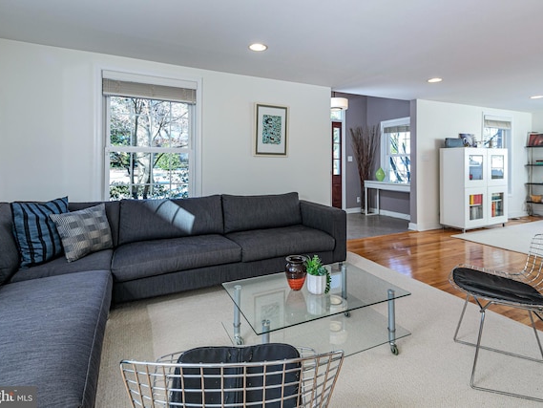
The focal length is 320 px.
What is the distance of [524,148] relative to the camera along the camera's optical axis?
6699mm

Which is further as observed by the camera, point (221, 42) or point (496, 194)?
point (496, 194)

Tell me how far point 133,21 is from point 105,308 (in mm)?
2097

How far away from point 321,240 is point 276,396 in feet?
7.06

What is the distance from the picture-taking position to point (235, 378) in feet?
3.54

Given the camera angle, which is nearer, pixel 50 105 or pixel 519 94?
pixel 50 105

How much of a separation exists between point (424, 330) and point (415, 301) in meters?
0.48

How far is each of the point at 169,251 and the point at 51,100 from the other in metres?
1.89

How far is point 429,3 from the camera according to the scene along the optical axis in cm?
215

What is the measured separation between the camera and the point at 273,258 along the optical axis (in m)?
2.90

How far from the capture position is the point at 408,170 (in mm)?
6679

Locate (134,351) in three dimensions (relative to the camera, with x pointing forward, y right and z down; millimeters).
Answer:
(1921, -824, 883)

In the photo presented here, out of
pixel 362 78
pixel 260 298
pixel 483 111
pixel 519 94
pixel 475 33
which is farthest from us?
pixel 483 111

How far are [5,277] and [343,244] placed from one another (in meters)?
2.68

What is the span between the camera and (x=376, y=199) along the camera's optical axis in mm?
7272

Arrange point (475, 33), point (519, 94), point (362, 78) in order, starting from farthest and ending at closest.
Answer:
point (519, 94), point (362, 78), point (475, 33)

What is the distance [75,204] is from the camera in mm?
2760

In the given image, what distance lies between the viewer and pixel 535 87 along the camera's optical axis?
444 cm

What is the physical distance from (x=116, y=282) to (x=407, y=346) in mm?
2019

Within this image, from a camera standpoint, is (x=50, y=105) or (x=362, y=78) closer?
(x=50, y=105)

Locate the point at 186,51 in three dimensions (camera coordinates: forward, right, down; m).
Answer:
(3.04, -0.81, -1.46)

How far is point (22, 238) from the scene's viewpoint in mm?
2210

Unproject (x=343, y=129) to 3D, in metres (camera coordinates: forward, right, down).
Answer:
(7.25, 1.64, -1.70)
